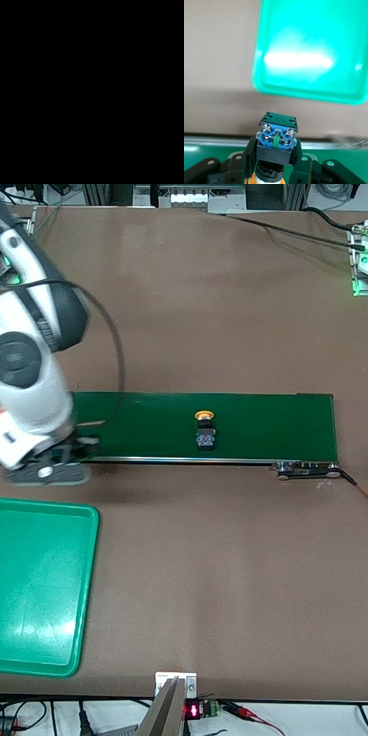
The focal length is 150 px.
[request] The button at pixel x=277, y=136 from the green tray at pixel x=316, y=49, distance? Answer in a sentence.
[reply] The distance is about 24.1 centimeters.
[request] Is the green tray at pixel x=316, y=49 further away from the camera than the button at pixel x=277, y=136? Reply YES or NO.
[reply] YES
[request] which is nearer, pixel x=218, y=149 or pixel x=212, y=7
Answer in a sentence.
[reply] Pixel x=218, y=149 is the nearer one.
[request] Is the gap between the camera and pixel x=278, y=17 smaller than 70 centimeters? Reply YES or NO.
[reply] YES
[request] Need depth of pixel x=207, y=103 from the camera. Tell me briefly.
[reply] About 33.1 centimeters.
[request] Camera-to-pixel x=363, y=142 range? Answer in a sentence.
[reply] The camera is 29.9 centimeters from pixel x=363, y=142.
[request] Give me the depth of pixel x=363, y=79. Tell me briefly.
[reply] About 31.4 centimeters from the camera.
